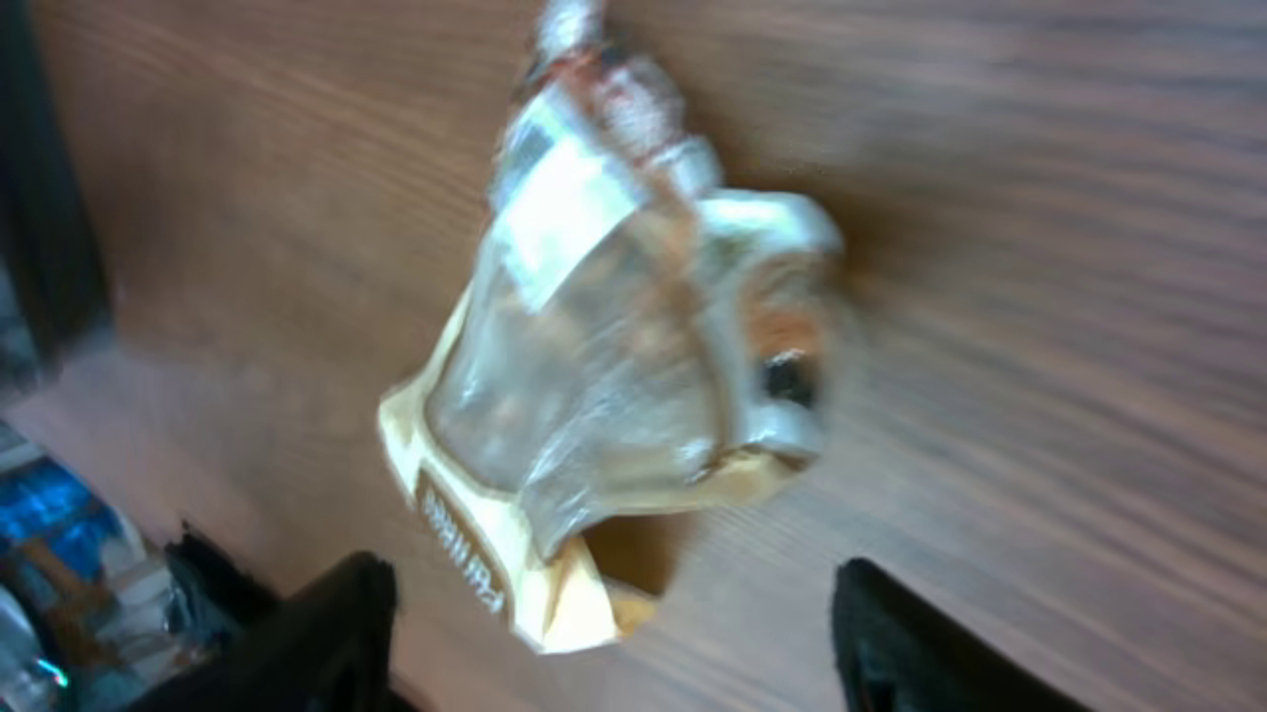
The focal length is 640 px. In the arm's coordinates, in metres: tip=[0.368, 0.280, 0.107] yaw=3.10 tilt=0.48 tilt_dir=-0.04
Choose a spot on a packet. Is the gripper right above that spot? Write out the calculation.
Packet: pixel (569, 335)
Where the gripper would land: (763, 397)
Gap right in the image ≈ -0.056 m
Gap up in the image ≈ 0.003 m
Image right, in the arm's axes = (cos(yaw), sin(yaw)) = (cos(3.10), sin(3.10)) = (-0.999, 0.042)
Image up, in the arm's axes = (-sin(yaw), cos(yaw)) = (-0.042, -0.999)
Move = gap right · image right + gap up · image up = -0.056 · (-0.999, 0.042) + 0.003 · (-0.042, -0.999) = (0.056, -0.005) m
Goal = tip + move = (0.368, 0.280) + (0.056, -0.005) = (0.424, 0.275) m
Length of the move = √(0.056² + (-0.005)²) = 0.056 m
Lined up (within 0.02 m)? 0.056 ≥ 0.02, so no
